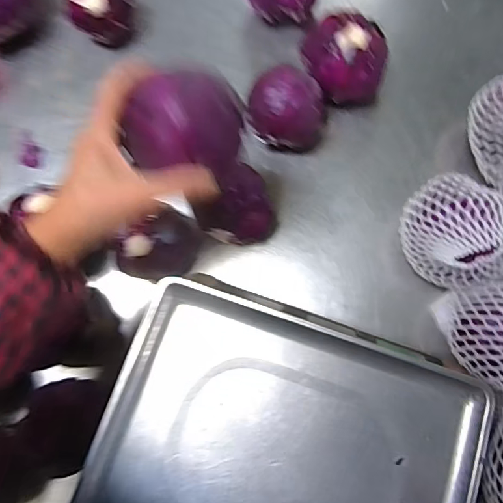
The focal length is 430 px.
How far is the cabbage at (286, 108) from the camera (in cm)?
54.9
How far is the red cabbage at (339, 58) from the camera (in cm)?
56.7
